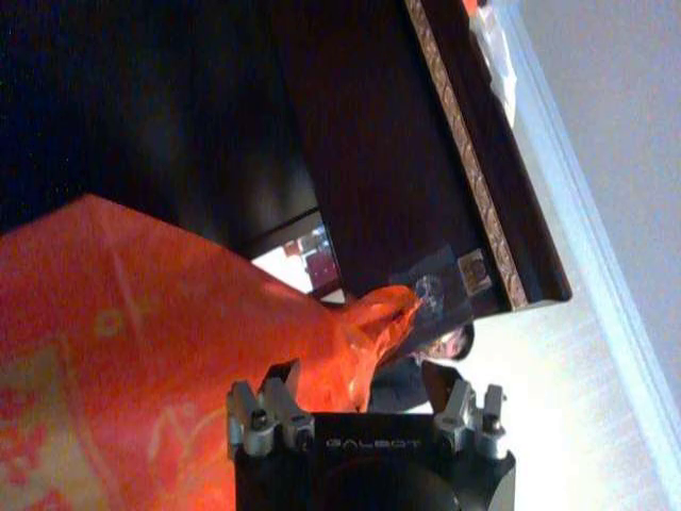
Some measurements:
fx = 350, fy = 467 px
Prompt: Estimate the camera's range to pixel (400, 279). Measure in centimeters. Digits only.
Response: 32.7

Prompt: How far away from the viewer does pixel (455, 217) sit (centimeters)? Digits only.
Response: 33.2

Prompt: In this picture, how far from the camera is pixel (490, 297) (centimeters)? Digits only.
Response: 30.8

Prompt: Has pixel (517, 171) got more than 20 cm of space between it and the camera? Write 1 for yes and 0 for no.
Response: 1

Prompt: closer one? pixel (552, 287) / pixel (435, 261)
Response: pixel (552, 287)

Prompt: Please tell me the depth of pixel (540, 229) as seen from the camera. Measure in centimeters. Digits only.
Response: 29.6

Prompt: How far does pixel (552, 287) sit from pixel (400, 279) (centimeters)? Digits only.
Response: 12.8

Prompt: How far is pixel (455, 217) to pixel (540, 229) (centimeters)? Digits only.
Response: 7.2

